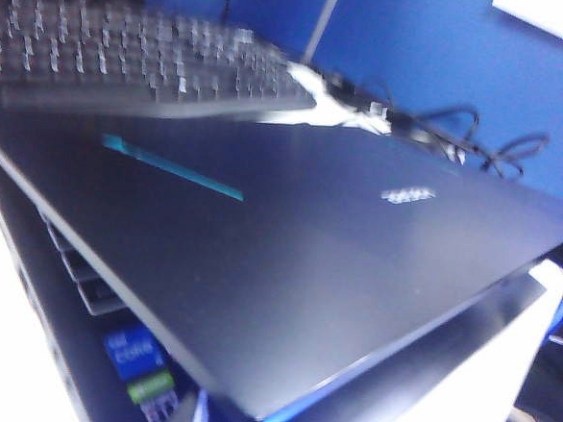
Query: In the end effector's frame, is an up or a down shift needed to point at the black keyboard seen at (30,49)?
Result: up
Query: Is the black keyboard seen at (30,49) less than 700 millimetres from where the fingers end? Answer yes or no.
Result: yes
